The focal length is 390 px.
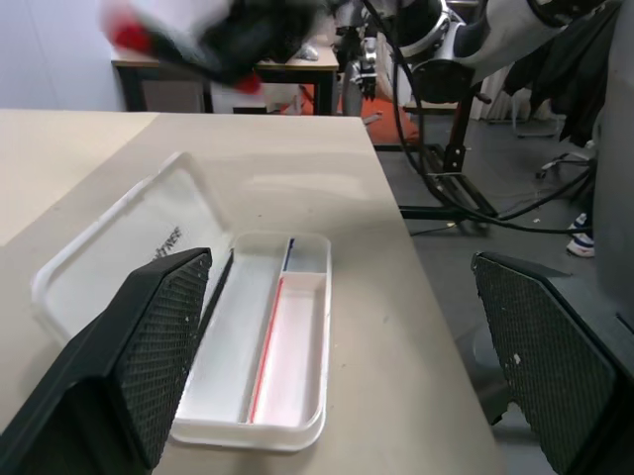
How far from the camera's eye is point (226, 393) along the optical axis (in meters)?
0.21

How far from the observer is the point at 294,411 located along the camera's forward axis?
0.21m

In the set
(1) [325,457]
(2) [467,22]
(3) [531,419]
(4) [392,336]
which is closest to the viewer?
(3) [531,419]

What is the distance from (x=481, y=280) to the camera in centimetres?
10.0

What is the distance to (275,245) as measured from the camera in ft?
1.10

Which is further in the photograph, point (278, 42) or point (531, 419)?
point (278, 42)

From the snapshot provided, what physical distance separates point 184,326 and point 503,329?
0.233 ft

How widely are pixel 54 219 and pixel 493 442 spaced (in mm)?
419

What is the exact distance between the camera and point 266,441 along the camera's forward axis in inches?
7.38

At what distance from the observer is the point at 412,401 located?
8.41 inches

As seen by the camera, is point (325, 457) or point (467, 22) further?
point (467, 22)

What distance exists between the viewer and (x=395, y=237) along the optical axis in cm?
36.7

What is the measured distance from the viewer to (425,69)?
1.298 feet

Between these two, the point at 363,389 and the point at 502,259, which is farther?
the point at 363,389

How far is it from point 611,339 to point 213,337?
8.75 inches

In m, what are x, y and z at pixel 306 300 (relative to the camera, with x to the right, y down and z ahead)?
(-0.007, 0.044, 0.281)

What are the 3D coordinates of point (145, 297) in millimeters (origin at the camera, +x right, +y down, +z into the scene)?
(-30, 10, 68)

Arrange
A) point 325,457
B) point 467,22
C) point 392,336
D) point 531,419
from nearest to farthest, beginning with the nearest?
point 531,419 → point 325,457 → point 392,336 → point 467,22

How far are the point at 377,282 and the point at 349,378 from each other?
0.314ft

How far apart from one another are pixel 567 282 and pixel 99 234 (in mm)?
199

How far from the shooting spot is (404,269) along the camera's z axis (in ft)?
1.05

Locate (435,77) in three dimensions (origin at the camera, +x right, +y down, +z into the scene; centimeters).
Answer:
(12.3, -16.9, 40.2)

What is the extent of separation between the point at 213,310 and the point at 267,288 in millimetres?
44
